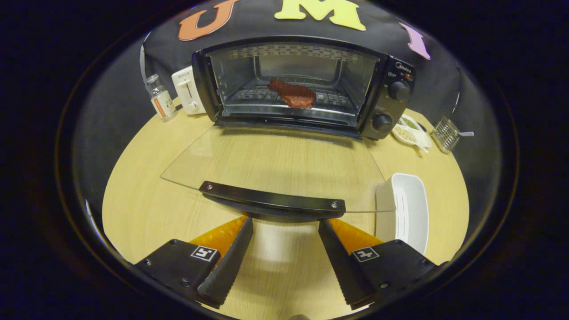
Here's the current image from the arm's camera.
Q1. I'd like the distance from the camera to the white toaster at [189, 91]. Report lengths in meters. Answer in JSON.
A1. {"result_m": 0.238}

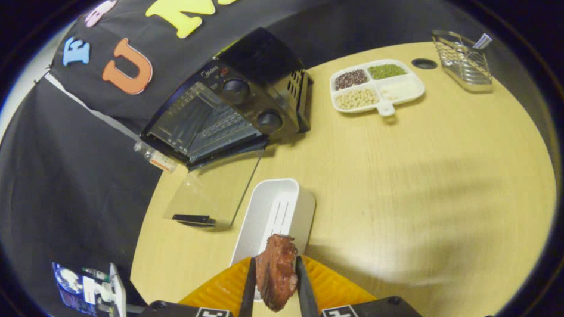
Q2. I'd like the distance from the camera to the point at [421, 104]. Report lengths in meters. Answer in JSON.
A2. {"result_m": 0.225}

